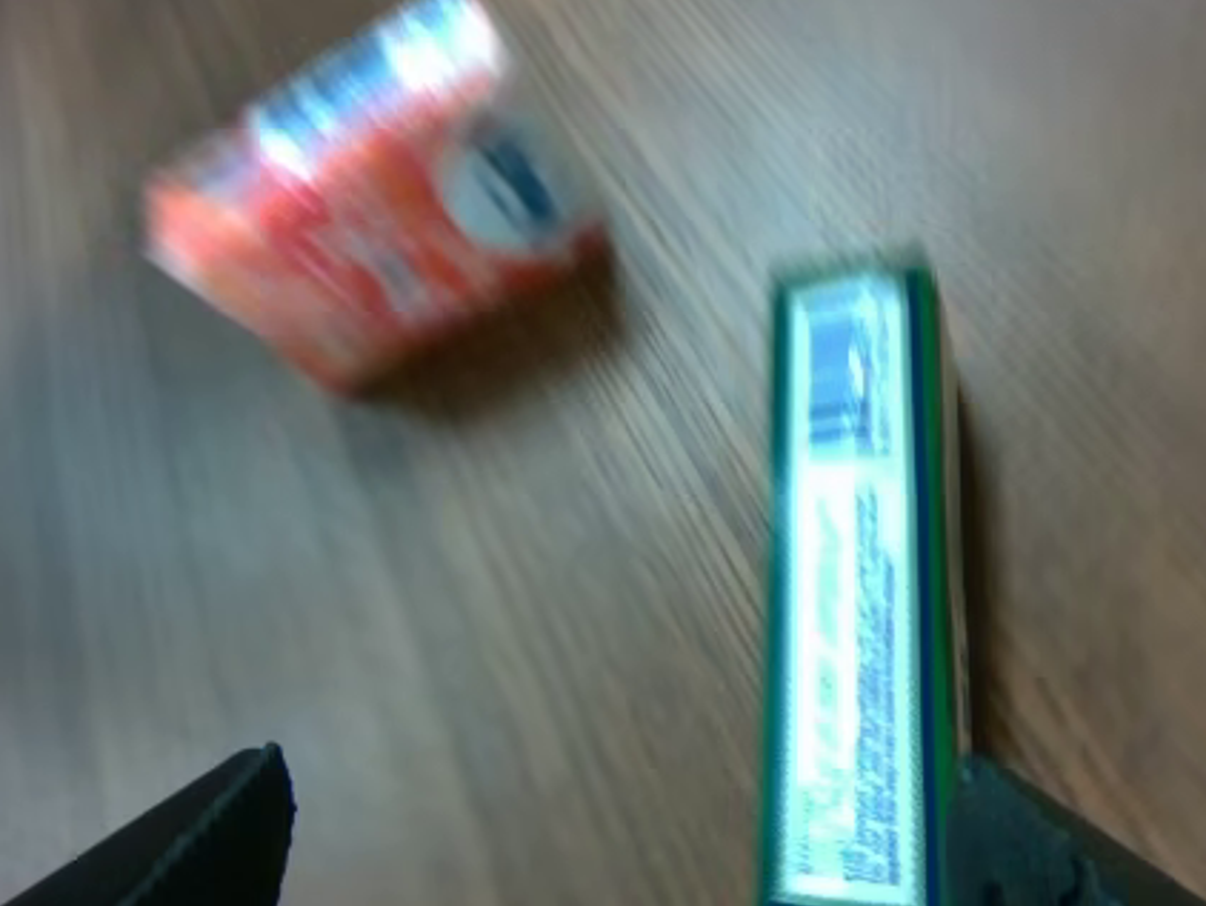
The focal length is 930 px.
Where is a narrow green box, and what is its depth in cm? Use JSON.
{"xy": [864, 635], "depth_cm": 12.0}
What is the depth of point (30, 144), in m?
0.297
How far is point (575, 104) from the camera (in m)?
0.219
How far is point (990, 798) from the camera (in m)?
0.084
